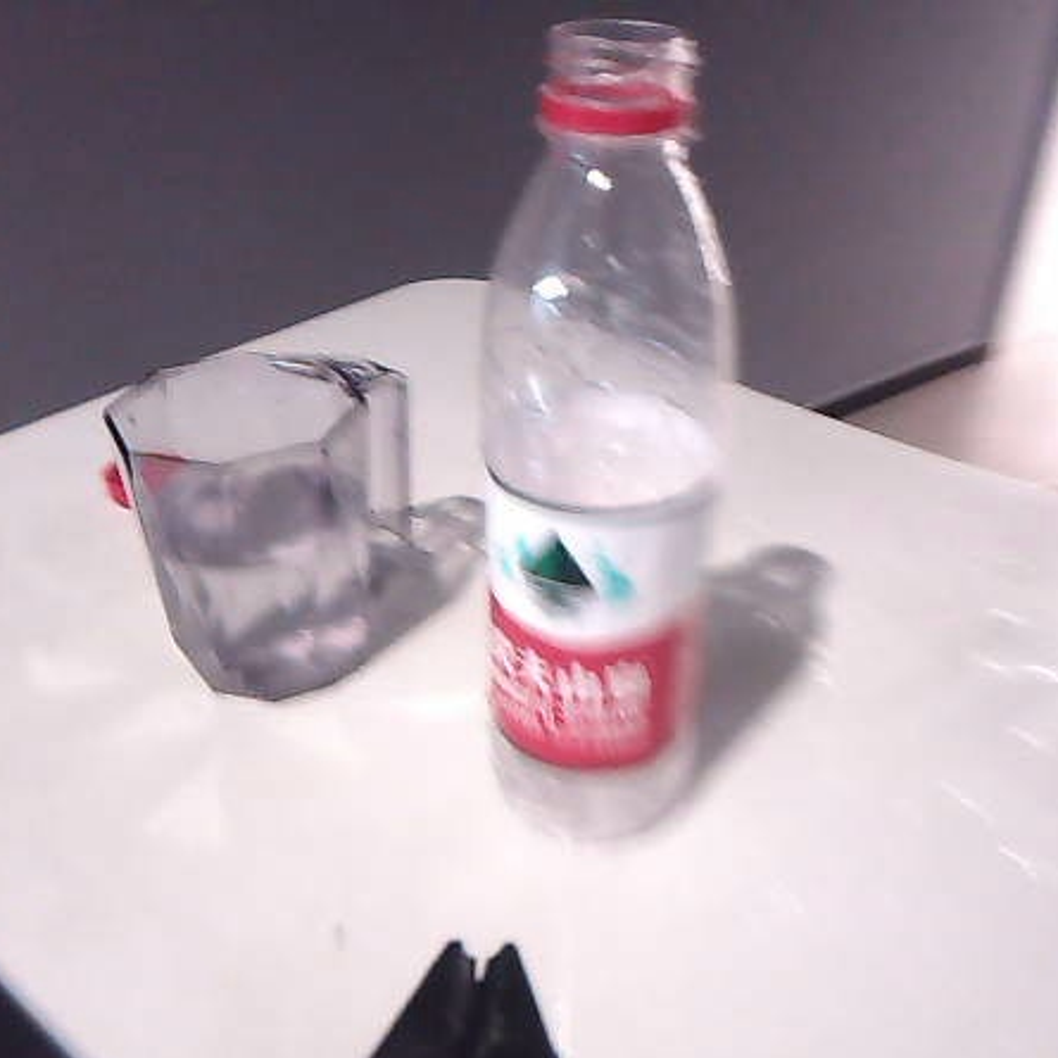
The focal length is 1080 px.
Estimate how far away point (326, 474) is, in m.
0.347
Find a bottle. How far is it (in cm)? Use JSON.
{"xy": [609, 310], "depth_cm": 24.2}
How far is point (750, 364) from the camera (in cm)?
207.8
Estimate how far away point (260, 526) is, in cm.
34.4
